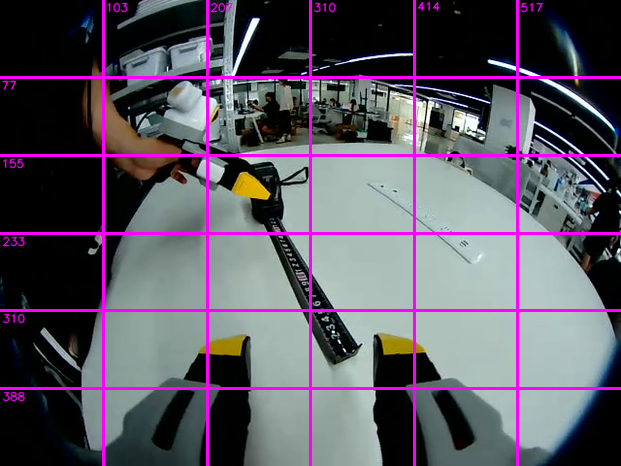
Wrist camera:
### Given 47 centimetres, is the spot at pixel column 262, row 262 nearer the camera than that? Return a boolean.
True

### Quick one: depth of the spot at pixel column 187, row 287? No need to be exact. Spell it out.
Twenty-one centimetres

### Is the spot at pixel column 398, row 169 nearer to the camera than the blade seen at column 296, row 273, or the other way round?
The blade seen at column 296, row 273

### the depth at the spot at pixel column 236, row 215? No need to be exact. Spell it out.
Thirty-four centimetres

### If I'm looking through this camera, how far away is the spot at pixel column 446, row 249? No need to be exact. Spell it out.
Twenty-eight centimetres

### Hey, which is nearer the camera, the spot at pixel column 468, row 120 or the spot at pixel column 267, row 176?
The spot at pixel column 267, row 176

